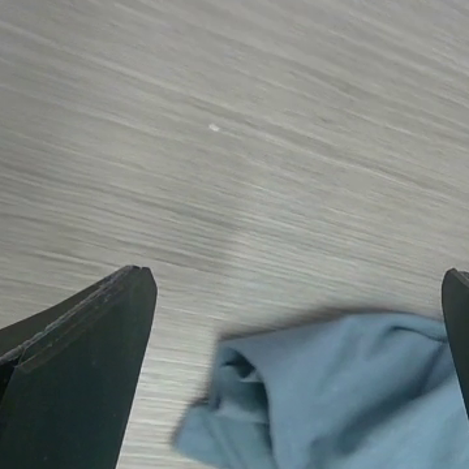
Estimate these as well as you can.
Q1. Teleop check — nudging the hand 4cm forward, would it still be short of the cloth @ (338, 420)?
a. Yes
b. No
A1. b

Q2. Is the cloth @ (338, 420) on the gripper's right or left side?
a. left
b. right
A2. b

